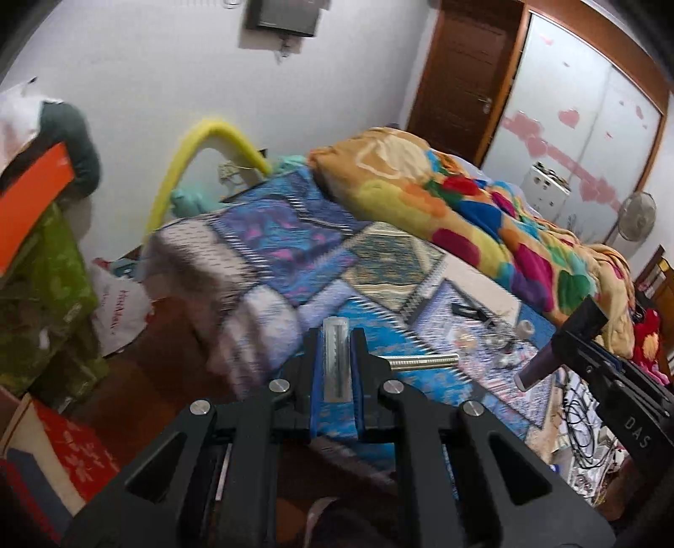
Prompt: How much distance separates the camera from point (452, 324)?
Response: 42.8 cm

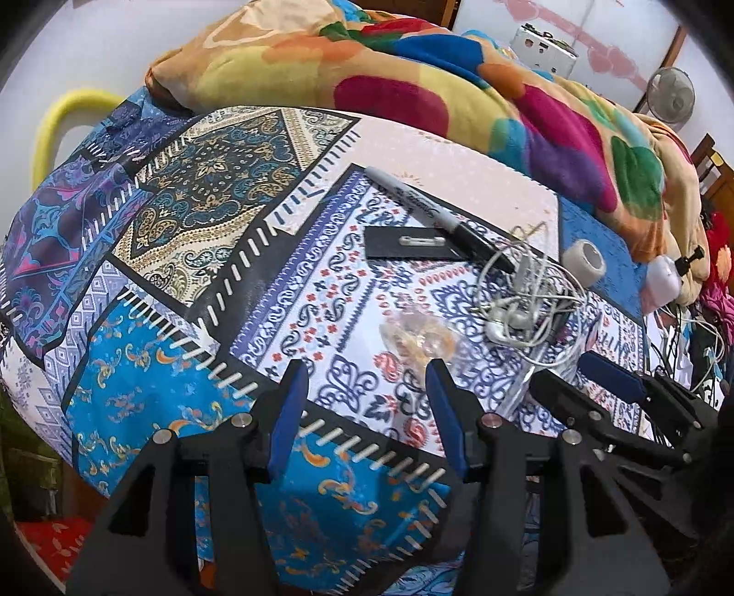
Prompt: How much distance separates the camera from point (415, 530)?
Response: 11.2 cm

